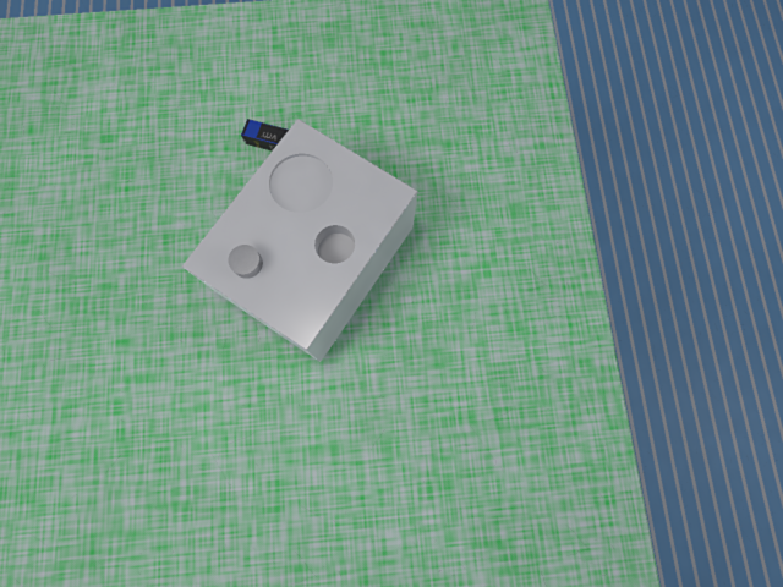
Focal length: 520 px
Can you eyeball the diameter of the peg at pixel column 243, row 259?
0.02 m

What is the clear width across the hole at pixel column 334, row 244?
0.03 m

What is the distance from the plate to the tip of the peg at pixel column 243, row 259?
0.01 m

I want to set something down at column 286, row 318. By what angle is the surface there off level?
0 deg

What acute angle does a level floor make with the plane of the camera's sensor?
14 deg

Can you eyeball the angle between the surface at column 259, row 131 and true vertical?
89 deg

